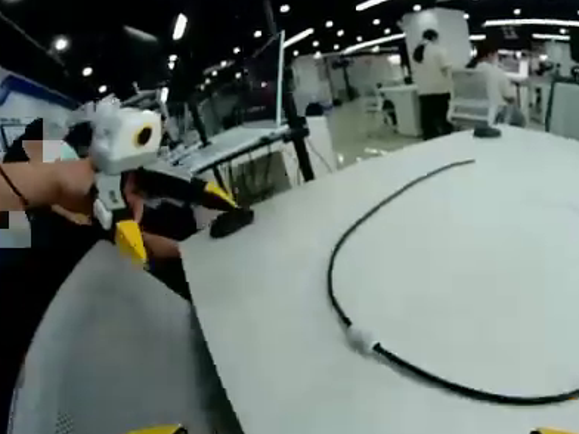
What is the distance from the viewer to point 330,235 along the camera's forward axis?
467 millimetres

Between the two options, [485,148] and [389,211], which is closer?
[389,211]

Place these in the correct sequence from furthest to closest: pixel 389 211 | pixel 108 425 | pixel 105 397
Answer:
pixel 389 211 → pixel 105 397 → pixel 108 425

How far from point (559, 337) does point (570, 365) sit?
0.033 m

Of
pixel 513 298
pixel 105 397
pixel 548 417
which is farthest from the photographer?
pixel 513 298

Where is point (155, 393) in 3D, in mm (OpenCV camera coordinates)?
(-139, 161, 251)

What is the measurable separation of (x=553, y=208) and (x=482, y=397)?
36.7cm

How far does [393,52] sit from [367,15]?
890 millimetres

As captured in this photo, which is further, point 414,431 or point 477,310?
point 477,310

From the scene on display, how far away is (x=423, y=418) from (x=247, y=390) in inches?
6.18

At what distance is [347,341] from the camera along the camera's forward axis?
0.270 metres

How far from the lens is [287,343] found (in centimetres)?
29.2

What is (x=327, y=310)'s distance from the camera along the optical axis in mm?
318

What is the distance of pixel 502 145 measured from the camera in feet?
2.238

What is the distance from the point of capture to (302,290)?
364 millimetres

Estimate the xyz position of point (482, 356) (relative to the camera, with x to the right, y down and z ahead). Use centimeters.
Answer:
(15.8, 11.1, 20.3)

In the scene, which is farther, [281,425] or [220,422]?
[220,422]

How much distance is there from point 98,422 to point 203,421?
4.08 inches

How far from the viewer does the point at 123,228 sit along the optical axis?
0.852 feet

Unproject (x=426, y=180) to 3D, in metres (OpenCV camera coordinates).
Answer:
(0.258, -0.078, 0.563)

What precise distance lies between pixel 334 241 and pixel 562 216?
357 mm

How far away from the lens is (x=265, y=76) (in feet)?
2.665

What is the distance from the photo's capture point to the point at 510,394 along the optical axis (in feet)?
0.528
